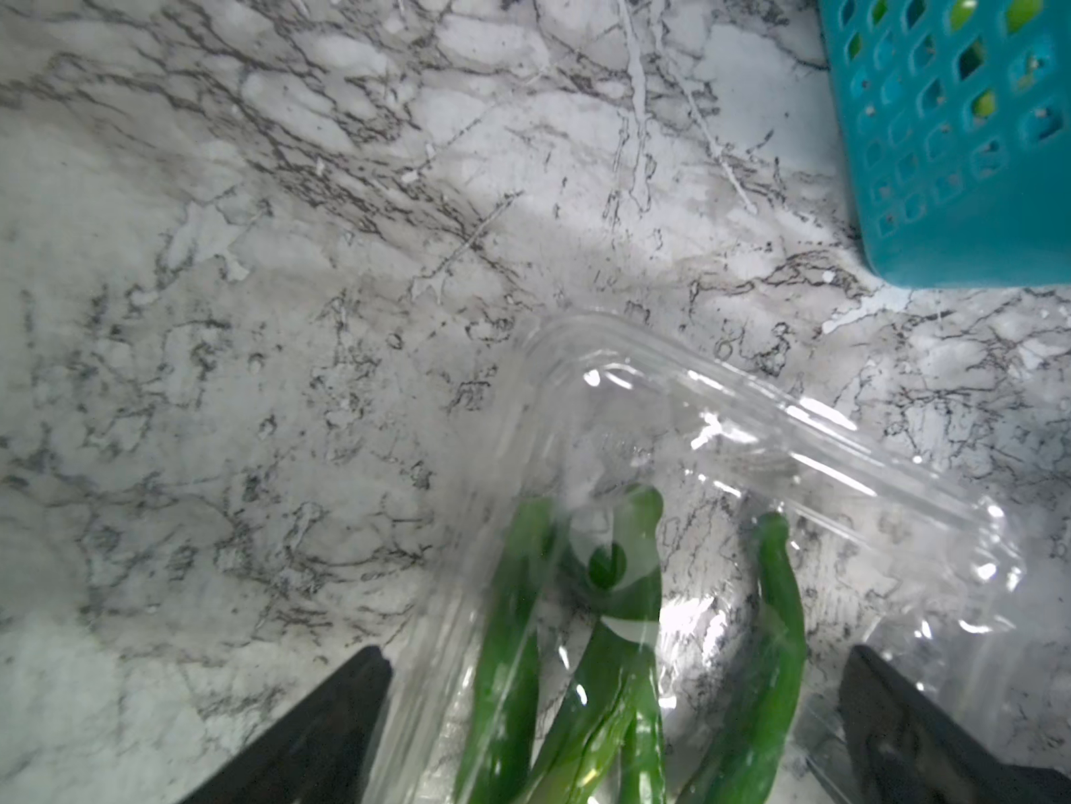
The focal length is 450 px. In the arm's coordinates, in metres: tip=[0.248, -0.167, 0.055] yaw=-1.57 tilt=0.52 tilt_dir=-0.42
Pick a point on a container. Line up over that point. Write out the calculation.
Container: pixel (615, 411)
Where the gripper would land: (567, 581)
Gap right in the image ≈ 0.015 m
Gap up in the image ≈ 0.050 m
Image right, in the arm's axes = (cos(yaw), sin(yaw)) = (cos(-1.57), sin(-1.57)) = (0.001, -1.000)
Image up, in the arm's axes = (-sin(yaw), cos(yaw)) = (1.000, 0.001)
Move = gap right × image right + gap up × image up = 0.015 × (0.001, -1.000) + 0.050 × (1.000, 0.001) = (0.050, -0.015) m
New position = tip + move = (0.248, -0.167) + (0.050, -0.015) = (0.298, -0.182) m
Distance to move = √(0.050² + (-0.015)²) = 0.052 m
Lined up already (within 0.02 m)? 0.052 ≥ 0.02, so no
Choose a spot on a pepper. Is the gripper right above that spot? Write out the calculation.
Pepper: pixel (516, 647)
Where the gripper would land: (567, 581)
Gap right in the image ≈ -0.016 m
Gap up in the image ≈ -0.011 m
Image right, in the arm's axes = (cos(yaw), sin(yaw)) = (cos(-1.57), sin(-1.57)) = (0.001, -1.000)
Image up, in the arm's axes = (-sin(yaw), cos(yaw)) = (1.000, 0.001)
Move = gap right × image right + gap up × image up = -0.016 × (0.001, -1.000) + (-0.011) × (1.000, 0.001) = (-0.011, 0.016) m
New position = tip + move = (0.248, -0.167) + (-0.011, 0.016) = (0.237, -0.151) m
Distance to move = √((-0.011)² + 0.016²) = 0.019 m
Lined up (within 0.02 m)? 0.019 < 0.02, so yes
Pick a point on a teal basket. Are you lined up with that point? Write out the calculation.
Teal basket: pixel (1042, 122)
Where the gripper would land: (567, 581)
Gap right in the image ≈ 0.092 m
Gap up in the image ≈ 0.108 m
Image right, in the arm's axes = (cos(yaw), sin(yaw)) = (cos(-1.57), sin(-1.57)) = (0.001, -1.000)
Image up, in the arm's axes = (-sin(yaw), cos(yaw)) = (1.000, 0.001)
Move = gap right × image right + gap up × image up = 0.092 × (0.001, -1.000) + 0.108 × (1.000, 0.001) = (0.108, -0.092) m
New position = tip + move = (0.248, -0.167) + (0.108, -0.092) = (0.356, -0.259) m
Distance to move = √(0.108² + (-0.092)²) = 0.142 m
Lined up (within 0.02 m)? 0.142 ≥ 0.02, so no
